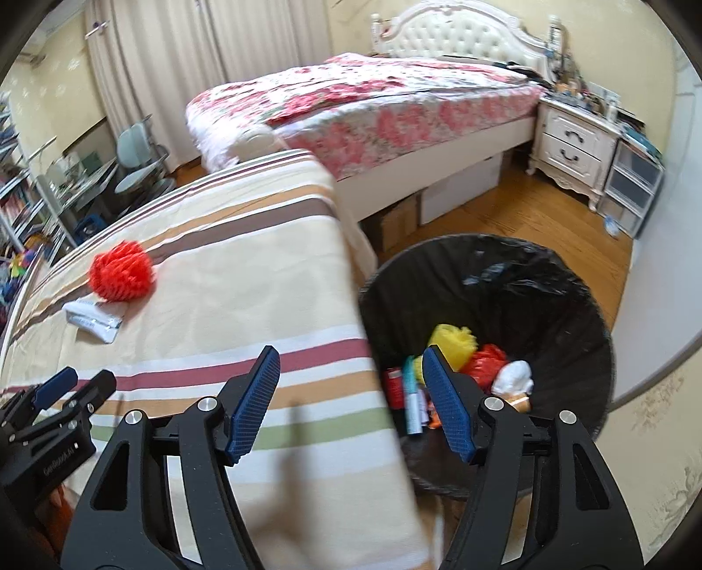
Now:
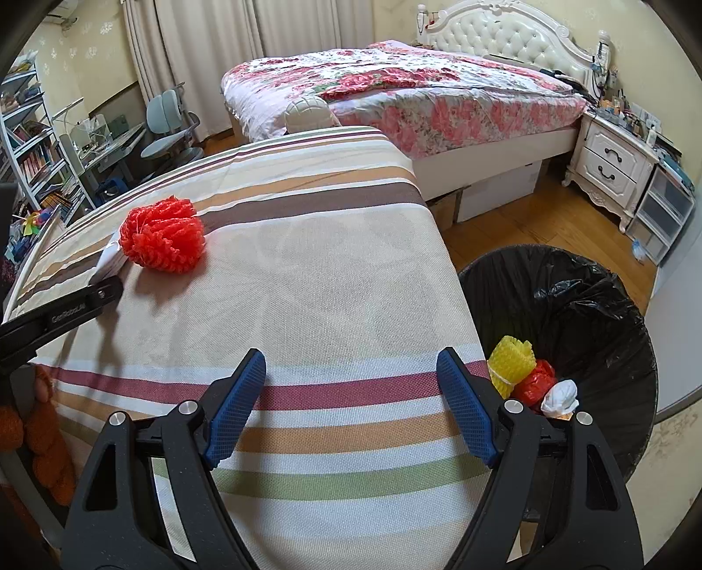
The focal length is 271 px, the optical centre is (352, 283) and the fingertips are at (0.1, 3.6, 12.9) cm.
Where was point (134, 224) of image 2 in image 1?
[99, 266]
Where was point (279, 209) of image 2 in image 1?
[215, 235]
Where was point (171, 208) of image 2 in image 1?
[124, 250]
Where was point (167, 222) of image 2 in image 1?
[123, 259]
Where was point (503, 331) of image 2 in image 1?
[438, 320]
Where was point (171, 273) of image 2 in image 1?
[132, 296]
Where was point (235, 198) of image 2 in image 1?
[183, 230]
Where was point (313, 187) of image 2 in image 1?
[242, 213]
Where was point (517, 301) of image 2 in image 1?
[447, 289]
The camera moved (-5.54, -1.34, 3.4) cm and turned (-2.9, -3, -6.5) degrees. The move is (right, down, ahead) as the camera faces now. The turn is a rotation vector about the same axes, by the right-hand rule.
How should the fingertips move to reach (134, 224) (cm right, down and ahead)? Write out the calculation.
Match in image 1: (99, 266)
Lens distortion: too large to triangulate
Depth by eye ≈ 14.2 cm
Right of the camera ≈ -15.3 cm
Down from the camera ≈ -4.1 cm
Offset = (right, down, depth) − fingertips = (-15.3, -4.1, 14.2) − (0.1, 3.6, 12.9) = (-15.4, -7.7, 1.3) cm
Would closing now pinch that exact spot? no
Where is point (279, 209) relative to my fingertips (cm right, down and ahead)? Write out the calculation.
Match in image 1: (215, 235)
Lens distortion: too large to triangulate
Depth by eye ≈ 19.8 cm
Right of the camera ≈ -5.6 cm
Down from the camera ≈ -5.7 cm
Offset = (right, down, depth) − fingertips = (-5.6, -5.7, 19.8) − (0.1, 3.6, 12.9) = (-5.7, -9.3, 6.9) cm
Would closing now pinch that exact spot? no
